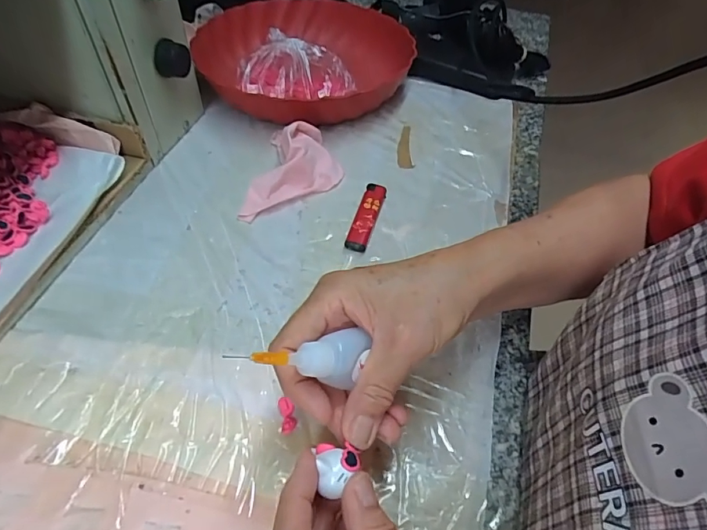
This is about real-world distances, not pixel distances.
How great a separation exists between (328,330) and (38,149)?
0.342 m

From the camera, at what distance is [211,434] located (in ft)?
0.924

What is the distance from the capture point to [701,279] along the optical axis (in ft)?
0.642

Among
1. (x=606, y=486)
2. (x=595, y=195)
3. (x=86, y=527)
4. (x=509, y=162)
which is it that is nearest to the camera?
(x=606, y=486)

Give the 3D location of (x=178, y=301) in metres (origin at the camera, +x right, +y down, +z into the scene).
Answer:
(-0.129, 0.027, 0.342)

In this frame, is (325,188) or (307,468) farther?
(325,188)

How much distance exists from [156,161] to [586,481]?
1.425 ft

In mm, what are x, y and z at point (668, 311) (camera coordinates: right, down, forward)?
(148, 22, 203)

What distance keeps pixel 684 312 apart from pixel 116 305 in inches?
13.97

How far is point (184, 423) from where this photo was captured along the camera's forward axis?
0.285 metres

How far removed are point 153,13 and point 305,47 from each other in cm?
14.7

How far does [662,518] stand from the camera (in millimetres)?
169

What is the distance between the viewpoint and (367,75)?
0.653m

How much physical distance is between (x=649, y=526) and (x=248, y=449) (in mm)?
207

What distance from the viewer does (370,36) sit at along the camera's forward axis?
605 mm

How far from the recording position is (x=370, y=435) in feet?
0.731

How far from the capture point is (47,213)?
370 millimetres

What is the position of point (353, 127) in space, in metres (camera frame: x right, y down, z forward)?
(0.001, -0.150, 0.491)

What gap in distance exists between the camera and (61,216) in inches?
14.50

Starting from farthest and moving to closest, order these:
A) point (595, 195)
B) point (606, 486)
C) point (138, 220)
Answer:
1. point (138, 220)
2. point (595, 195)
3. point (606, 486)

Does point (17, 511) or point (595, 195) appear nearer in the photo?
point (17, 511)

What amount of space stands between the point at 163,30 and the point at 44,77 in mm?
107

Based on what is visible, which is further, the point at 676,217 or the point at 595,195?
the point at 595,195
